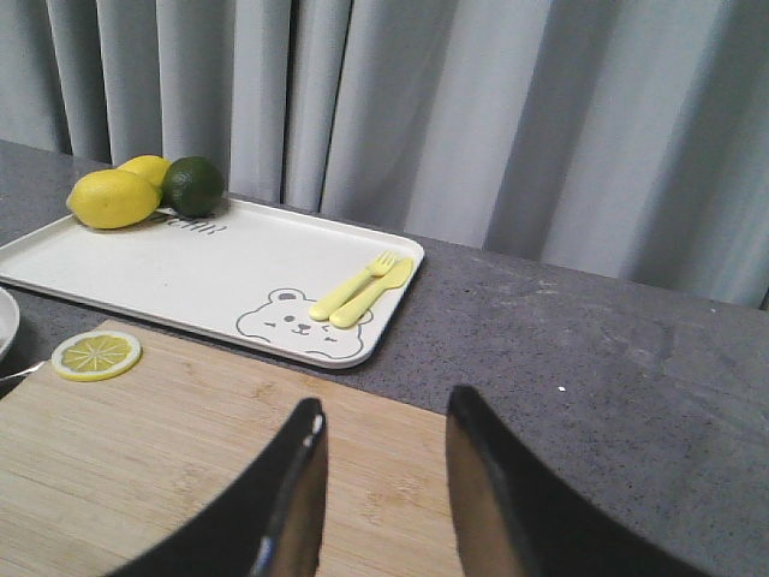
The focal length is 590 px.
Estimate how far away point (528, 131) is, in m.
0.68
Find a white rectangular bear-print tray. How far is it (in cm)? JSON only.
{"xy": [236, 275], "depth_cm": 59.3}
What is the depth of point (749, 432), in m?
0.47
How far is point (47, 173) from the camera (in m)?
0.78
